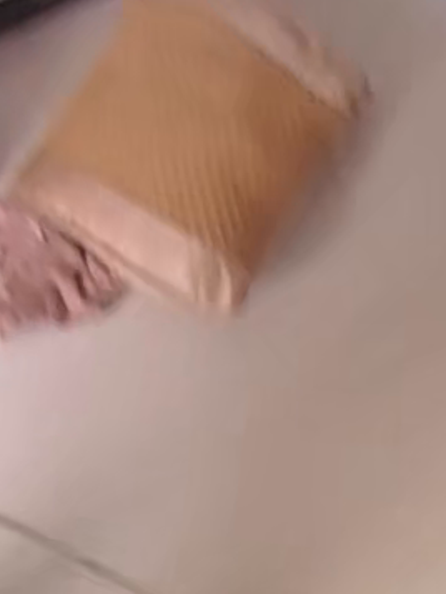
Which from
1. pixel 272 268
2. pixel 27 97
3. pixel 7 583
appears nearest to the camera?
pixel 7 583

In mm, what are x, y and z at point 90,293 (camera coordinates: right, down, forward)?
(-213, -5, 1598)

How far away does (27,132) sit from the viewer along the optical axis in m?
1.687

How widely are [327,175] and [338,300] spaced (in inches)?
9.30

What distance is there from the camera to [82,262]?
1.615 m

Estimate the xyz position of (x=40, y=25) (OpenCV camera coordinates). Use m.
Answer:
(-0.312, -0.460, 1.734)

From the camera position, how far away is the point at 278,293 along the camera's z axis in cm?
152.7

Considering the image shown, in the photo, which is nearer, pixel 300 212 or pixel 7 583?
pixel 7 583

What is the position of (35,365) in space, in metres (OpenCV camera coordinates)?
(-0.302, 0.110, 1.586)

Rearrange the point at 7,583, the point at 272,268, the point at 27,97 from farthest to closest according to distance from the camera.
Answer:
the point at 27,97, the point at 272,268, the point at 7,583

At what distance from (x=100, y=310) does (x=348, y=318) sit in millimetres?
391

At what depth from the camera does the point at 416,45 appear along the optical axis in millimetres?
1833

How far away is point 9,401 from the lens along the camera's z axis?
1.574 meters

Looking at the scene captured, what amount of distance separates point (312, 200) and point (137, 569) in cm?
64.2

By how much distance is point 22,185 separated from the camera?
1674 mm

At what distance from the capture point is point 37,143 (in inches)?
66.39

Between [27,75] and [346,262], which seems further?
[27,75]

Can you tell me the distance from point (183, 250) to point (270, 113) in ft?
0.979

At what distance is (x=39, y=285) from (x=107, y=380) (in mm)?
214

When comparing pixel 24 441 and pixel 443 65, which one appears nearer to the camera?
pixel 24 441

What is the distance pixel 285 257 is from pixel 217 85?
0.341 meters

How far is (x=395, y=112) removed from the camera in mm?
1893

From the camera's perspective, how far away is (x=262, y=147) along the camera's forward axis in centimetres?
166.8
